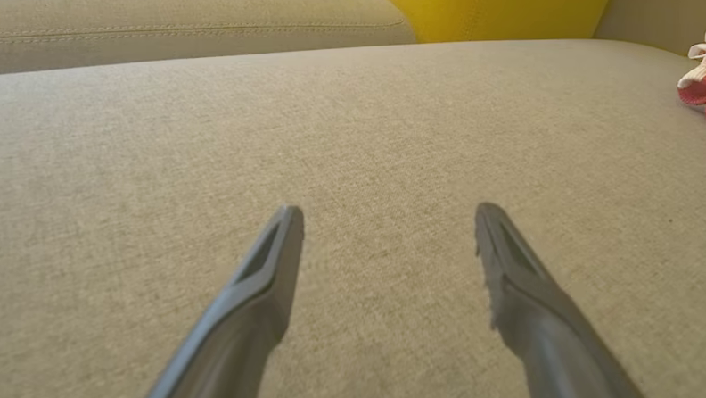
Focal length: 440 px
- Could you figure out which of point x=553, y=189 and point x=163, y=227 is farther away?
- point x=553, y=189
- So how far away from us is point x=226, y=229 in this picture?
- 15.1 centimeters
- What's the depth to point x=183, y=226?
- 15.0 centimeters
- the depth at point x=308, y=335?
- 12.3 centimeters
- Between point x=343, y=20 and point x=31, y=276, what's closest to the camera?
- point x=31, y=276
